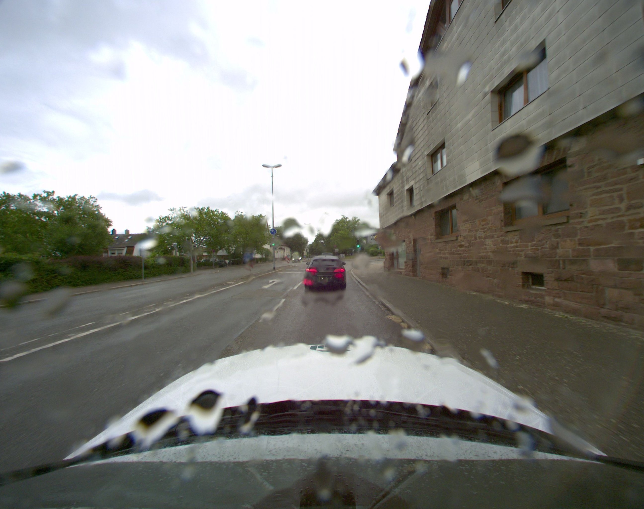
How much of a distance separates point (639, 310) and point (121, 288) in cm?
1945

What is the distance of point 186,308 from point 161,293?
14.1 feet

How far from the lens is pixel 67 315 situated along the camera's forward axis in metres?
6.56

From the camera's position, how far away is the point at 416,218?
12.5 meters

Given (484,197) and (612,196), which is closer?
(612,196)

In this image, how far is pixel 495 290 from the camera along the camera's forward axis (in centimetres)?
691

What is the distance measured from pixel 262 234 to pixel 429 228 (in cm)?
4152

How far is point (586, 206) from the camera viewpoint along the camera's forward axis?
4590mm

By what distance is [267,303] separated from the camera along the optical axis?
7620 mm

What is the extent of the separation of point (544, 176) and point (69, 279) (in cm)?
2178

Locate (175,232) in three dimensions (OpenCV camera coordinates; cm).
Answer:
(-2758, -368, 4410)

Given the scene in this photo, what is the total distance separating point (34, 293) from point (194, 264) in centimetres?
1704

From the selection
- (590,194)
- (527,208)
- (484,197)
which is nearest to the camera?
(590,194)

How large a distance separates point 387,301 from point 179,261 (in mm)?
24058

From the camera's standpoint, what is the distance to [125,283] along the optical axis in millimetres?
16287

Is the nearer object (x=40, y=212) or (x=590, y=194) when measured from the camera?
(x=590, y=194)

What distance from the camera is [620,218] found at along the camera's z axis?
4098mm

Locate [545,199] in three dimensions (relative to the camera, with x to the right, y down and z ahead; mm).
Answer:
(5165, -1243, 5688)

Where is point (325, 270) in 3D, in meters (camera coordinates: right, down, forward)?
(-0.06, 0.70, 10.03)

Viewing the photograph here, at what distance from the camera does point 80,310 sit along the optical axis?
283 inches

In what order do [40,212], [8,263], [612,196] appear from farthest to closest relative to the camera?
[40,212]
[8,263]
[612,196]

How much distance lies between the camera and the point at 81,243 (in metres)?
30.2
